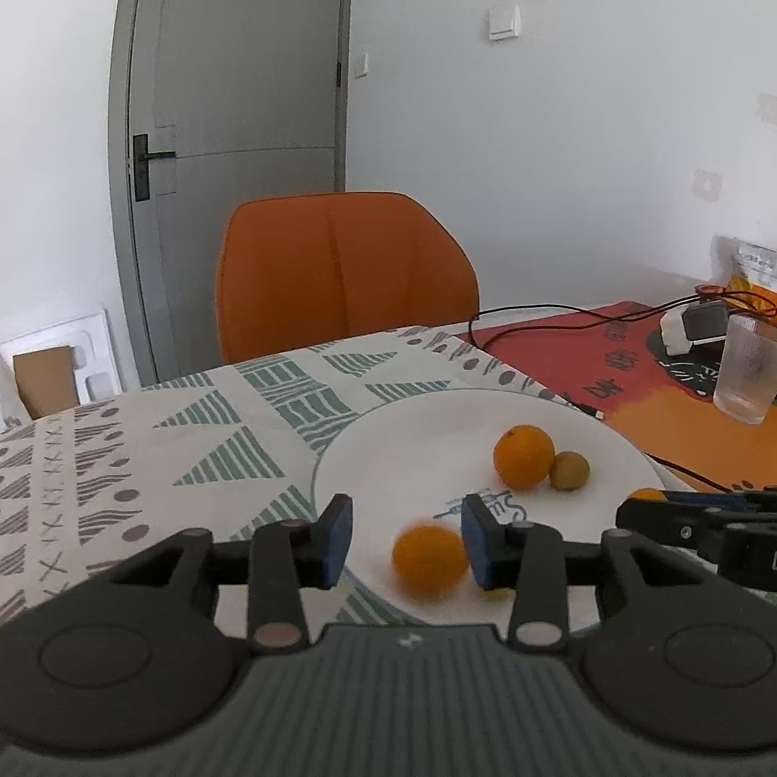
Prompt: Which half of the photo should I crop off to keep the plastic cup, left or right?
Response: left

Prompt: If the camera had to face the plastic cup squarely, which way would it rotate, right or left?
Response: right

